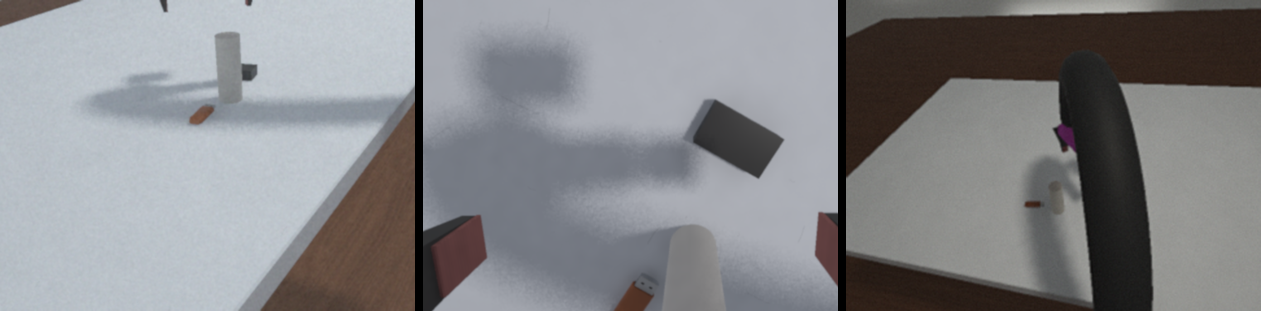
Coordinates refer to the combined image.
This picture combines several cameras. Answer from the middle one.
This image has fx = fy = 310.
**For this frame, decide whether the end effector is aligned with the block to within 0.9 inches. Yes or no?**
no

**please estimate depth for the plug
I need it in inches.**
8.2

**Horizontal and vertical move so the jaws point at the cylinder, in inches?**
right: 0.6; down: 1.9

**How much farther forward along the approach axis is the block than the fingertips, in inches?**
3.4

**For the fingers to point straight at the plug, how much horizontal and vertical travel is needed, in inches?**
left: 0.9; down: 4.1

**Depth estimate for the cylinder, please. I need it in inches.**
5.6

